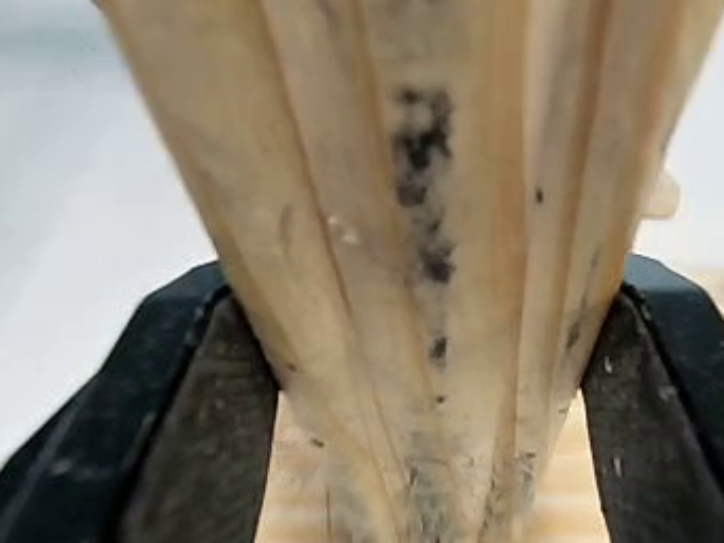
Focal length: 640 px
**Compute the depth of the leg at column 406, row 138 in camera coordinates. Measure in meters.**
0.054

**As seen in the photo, which lies farther from the camera: the point at column 595, row 64 or the point at column 438, row 452?**
point at column 438, row 452

**In this photo, does the point at column 550, row 56 lie less than 0.037 m from the point the shot was taken from? Reply YES or NO.**
NO

**distance camera the point at column 614, row 497
Measure in meters.**
0.074

**Give me the range from the camera to the point at column 175, row 382. Measure in meters.**
0.063

**Tell me the distance from the viewpoint to the point at column 625, row 508. Measure in meters.**
0.071

